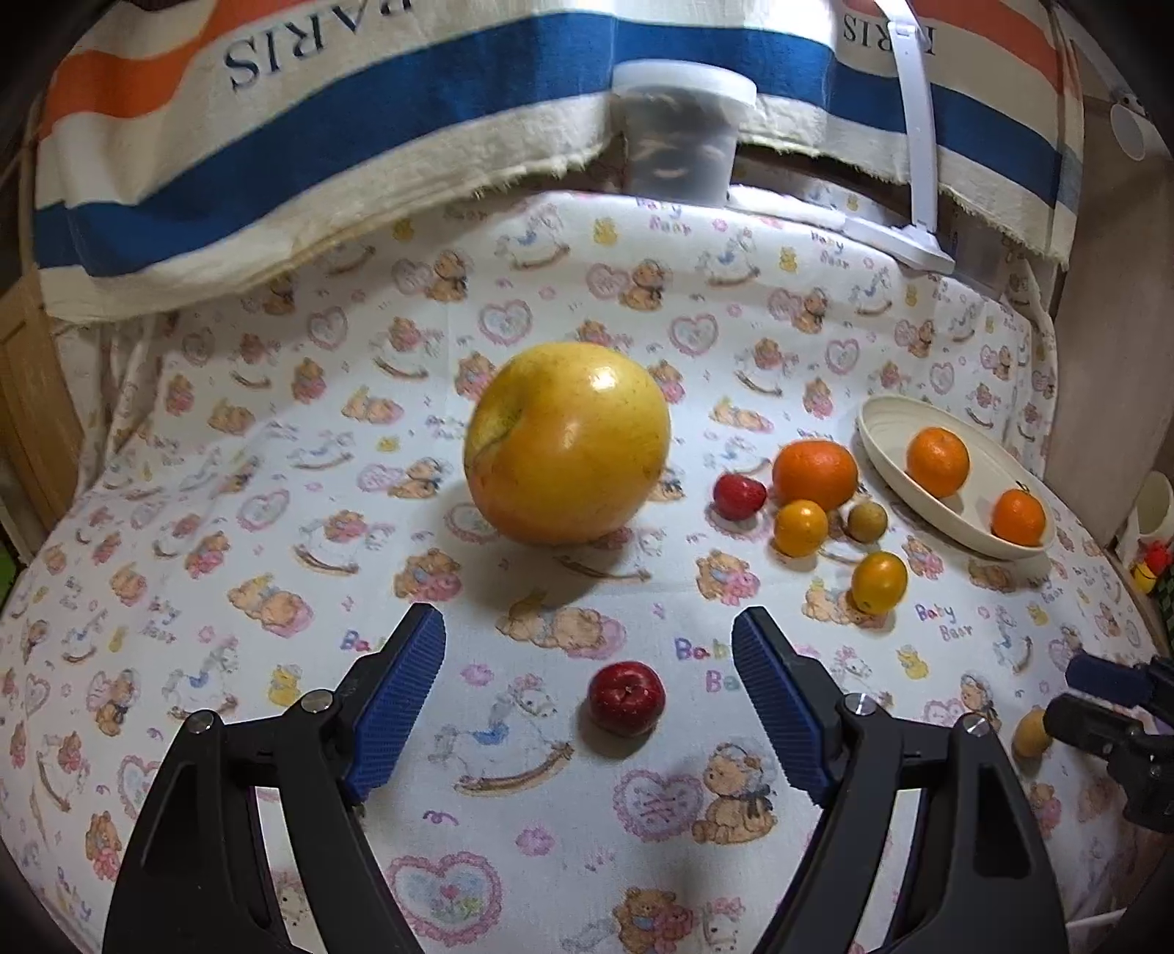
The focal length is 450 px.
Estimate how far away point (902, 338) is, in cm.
30.3
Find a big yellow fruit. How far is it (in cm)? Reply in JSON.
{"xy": [569, 432], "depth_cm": 15.6}
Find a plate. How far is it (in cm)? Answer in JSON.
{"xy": [886, 422], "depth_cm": 30.9}
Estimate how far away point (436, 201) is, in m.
0.21
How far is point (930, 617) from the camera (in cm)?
17.2
